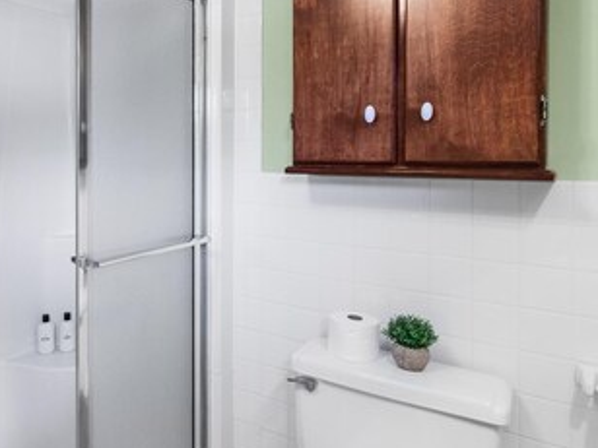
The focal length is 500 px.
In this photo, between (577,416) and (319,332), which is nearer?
(577,416)

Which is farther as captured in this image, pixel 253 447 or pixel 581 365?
pixel 253 447

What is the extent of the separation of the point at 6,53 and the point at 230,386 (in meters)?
1.47

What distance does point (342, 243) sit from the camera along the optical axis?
161cm

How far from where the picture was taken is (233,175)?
1.76 m

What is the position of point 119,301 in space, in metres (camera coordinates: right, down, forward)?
(-0.55, 0.23, 1.49)

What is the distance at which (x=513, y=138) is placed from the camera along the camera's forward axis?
1231 mm

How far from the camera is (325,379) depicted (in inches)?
56.5

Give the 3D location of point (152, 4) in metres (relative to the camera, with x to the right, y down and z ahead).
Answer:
(-0.47, -0.70, 1.47)

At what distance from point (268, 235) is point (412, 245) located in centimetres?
47

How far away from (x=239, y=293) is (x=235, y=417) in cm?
44

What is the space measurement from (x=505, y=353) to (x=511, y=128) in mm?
597

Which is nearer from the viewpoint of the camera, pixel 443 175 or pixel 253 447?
pixel 443 175

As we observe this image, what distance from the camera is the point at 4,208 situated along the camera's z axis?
181cm

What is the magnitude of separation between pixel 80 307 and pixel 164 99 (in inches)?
26.8

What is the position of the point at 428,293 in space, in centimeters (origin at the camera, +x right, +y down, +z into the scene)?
(35, 18, 152)

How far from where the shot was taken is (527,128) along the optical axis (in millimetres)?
1217

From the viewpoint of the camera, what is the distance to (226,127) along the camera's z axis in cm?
171

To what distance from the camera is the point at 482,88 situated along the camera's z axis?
4.07 ft

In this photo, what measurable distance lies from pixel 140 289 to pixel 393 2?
1112 mm

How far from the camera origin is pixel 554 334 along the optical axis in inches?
55.2
